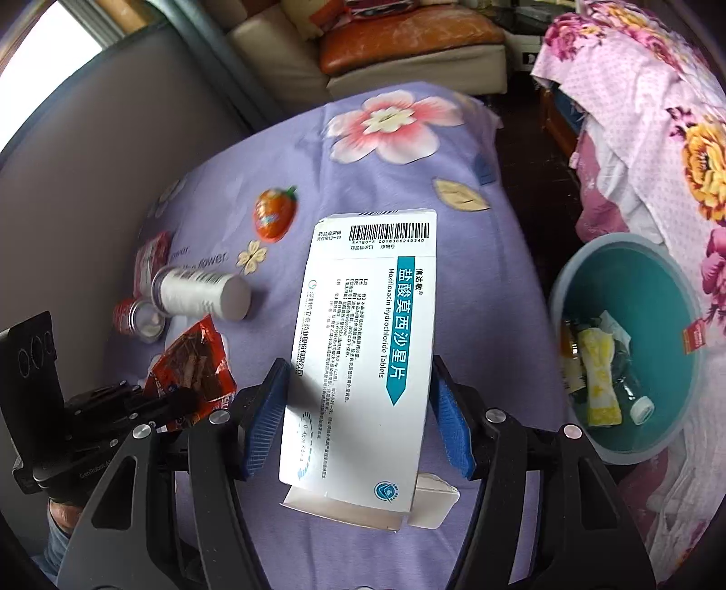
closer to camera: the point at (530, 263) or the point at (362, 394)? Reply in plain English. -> The point at (362, 394) is nearer the lens.
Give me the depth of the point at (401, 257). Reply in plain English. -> 0.113 m or so.
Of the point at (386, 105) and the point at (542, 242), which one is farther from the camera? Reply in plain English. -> The point at (542, 242) sits farther back.
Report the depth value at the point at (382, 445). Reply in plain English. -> Around 0.093 m.
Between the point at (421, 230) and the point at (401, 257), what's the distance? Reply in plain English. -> I get 0.015 m.
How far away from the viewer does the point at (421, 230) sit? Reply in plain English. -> Close to 0.115 m.
